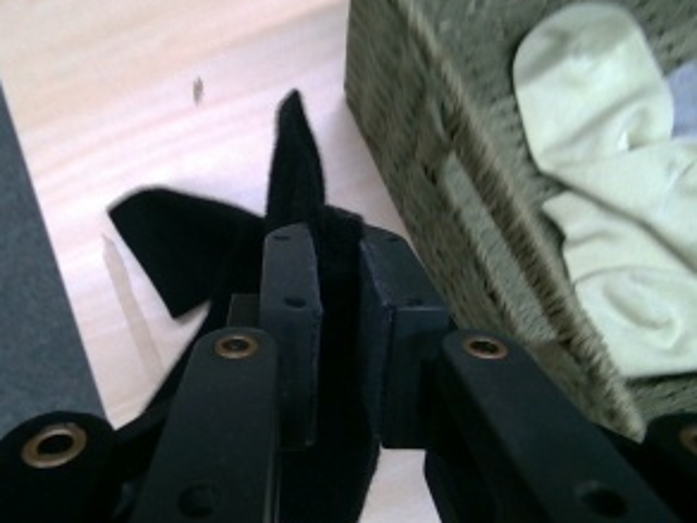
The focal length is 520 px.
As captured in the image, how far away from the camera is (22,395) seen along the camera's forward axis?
86.8 cm

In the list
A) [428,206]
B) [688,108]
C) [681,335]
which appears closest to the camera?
[428,206]

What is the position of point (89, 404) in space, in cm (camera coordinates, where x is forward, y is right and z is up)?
(87.0, -45.9, -25.4)

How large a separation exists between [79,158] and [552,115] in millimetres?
274

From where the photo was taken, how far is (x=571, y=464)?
57mm

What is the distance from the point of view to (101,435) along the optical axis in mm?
60

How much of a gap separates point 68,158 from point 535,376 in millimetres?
304

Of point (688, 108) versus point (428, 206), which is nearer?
point (428, 206)

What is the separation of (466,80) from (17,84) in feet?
0.900

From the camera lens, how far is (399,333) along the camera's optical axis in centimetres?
8.4

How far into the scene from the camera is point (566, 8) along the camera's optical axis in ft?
1.001

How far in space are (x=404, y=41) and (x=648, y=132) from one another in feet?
0.545

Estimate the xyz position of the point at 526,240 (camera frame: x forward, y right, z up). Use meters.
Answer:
(0.176, 0.057, 0.007)

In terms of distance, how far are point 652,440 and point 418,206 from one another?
0.202 metres

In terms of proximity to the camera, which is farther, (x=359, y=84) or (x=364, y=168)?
(x=364, y=168)

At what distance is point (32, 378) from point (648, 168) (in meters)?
0.971

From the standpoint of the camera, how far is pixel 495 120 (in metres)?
0.307

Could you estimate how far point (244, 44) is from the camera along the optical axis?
0.318 meters

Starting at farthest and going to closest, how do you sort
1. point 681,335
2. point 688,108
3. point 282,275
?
point 688,108 > point 681,335 > point 282,275

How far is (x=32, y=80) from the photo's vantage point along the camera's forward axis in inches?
12.03

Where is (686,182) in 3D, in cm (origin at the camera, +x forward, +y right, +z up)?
(28.4, 17.2, 4.0)

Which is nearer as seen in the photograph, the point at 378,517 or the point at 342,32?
the point at 378,517

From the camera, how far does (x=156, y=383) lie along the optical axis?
0.269 meters
